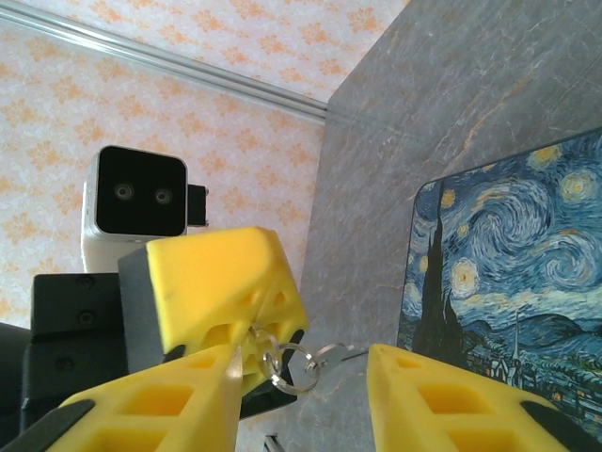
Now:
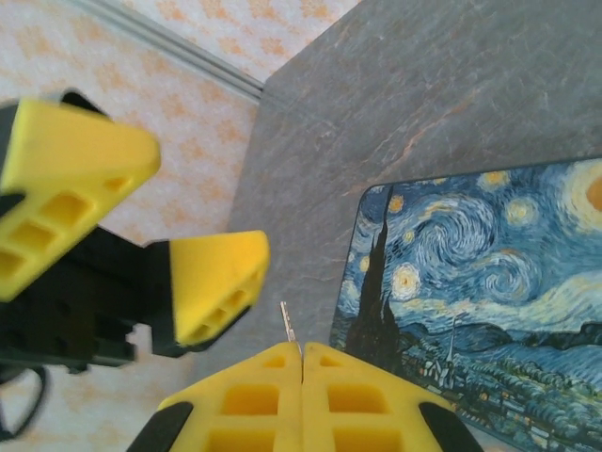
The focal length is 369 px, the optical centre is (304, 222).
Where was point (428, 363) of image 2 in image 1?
[494, 363]
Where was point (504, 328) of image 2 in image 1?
[571, 317]
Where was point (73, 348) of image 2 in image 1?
moved
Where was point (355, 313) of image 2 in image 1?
[418, 315]
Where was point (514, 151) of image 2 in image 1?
[584, 122]
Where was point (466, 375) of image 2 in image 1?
[534, 373]
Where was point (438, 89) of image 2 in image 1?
[494, 74]
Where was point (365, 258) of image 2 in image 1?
[423, 258]
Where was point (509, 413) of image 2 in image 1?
[587, 415]
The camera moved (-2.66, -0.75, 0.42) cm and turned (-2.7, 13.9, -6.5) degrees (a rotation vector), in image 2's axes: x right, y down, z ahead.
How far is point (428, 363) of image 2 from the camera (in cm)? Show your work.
Same point in image 1: (494, 363)
Lens distortion: small
Corrected for the turn = (494, 363) rotated by (2.7, -13.9, 6.5) degrees = (376, 347)
Disparity in x = 376 − 428 = -52 px
Pixels from centre = 376 − 304 = 72 px
Depth = (focal length × move right − pixels from centre × move ahead) ÷ disparity = (369 × (-2.66) − 72 × 0.42) ÷ (-52) = (-981.54 − 30.24) ÷ (-52) = -1011.78 ÷ (-52) = 19.5 cm
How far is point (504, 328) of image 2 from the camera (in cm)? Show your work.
Same point in image 1: (571, 317)
Lens distortion: small
Corrected for the turn = (571, 317) rotated by (2.7, -13.9, 6.5) degrees = (442, 309)
Disparity in x = 442 − 504 = -62 px
Pixels from centre = 442 − 304 = 138 px
Depth = (focal length × move right − pixels from centre × move ahead) ÷ disparity = (369 × (-2.66) − 138 × 0.42) ÷ (-62) = (-981.54 − 57.96) ÷ (-62) = -1039.5 ÷ (-62) = 16.8 cm
